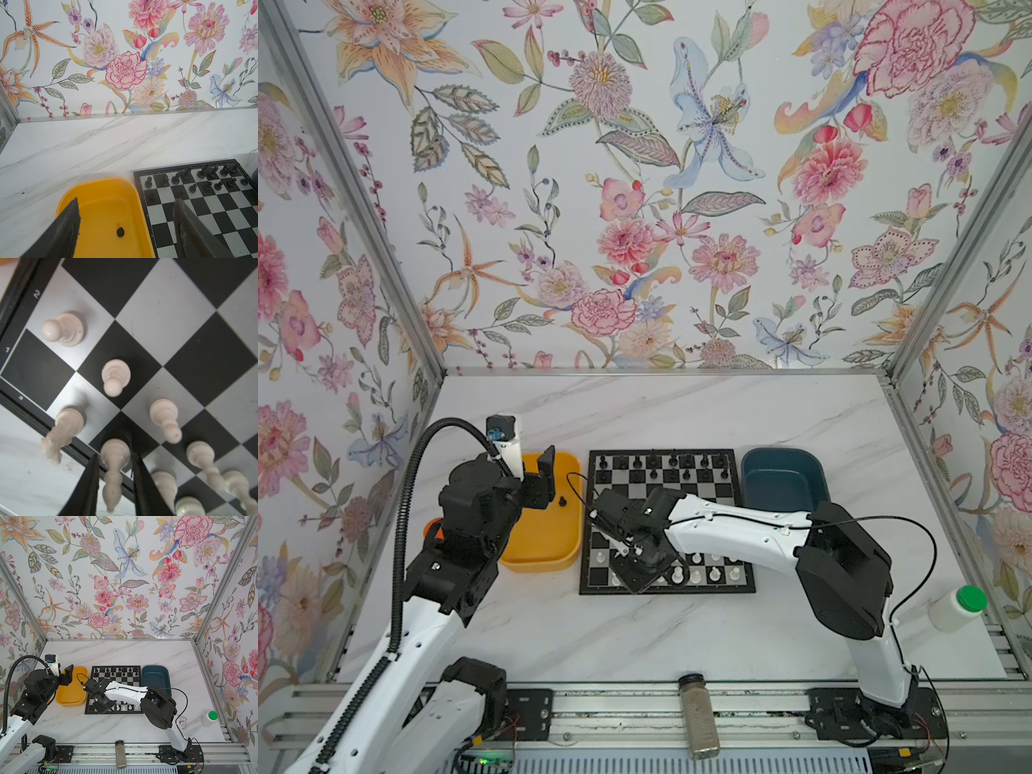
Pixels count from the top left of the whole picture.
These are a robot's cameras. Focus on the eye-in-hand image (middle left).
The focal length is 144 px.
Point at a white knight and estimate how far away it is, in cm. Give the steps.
Position in the image: (65, 428)
Endpoints: (45, 457), (78, 410)
Span in pixels = sqrt((78 - 45)^2 + (457 - 410)^2) = 57 px
True span: about 3.0 cm
Distance = focal length * true span / span in pixels = 144 * 3.0 / 57 = 7.6 cm
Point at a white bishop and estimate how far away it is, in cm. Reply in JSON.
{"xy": [114, 459], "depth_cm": 8.7}
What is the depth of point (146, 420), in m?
0.09
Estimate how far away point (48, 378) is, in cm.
8.9
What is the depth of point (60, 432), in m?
0.07
